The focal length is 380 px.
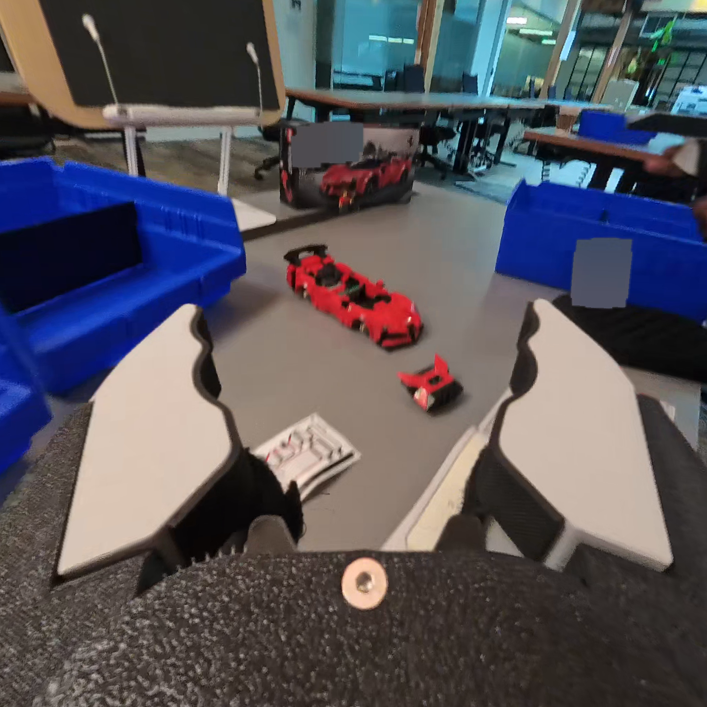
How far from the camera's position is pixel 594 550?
0.059 m

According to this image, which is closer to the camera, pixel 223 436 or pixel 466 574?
pixel 466 574

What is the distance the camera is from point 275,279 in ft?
1.556

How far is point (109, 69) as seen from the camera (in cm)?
41.6

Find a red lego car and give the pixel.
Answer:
(353, 302)

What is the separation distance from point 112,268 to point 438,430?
1.288 ft

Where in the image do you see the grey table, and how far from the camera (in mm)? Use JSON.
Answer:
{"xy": [305, 366], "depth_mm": 349}

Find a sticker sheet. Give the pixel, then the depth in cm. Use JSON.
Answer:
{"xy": [307, 452], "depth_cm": 27.5}

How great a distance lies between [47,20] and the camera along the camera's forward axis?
371mm

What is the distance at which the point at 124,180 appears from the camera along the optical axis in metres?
0.414

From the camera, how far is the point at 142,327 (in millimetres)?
313

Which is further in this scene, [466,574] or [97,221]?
[97,221]

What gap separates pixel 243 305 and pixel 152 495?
0.371 metres

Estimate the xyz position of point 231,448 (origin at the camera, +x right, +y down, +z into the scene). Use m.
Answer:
(-0.023, 0.018, 0.076)

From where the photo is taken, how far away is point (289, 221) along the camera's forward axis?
64.3cm

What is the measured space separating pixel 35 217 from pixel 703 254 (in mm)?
785

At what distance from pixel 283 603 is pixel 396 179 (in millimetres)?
807

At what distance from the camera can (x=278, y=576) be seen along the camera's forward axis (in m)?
0.054

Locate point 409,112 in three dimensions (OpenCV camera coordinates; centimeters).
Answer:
(42.5, -182.9, 268.6)

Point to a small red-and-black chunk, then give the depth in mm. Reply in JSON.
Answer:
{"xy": [430, 383], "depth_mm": 322}
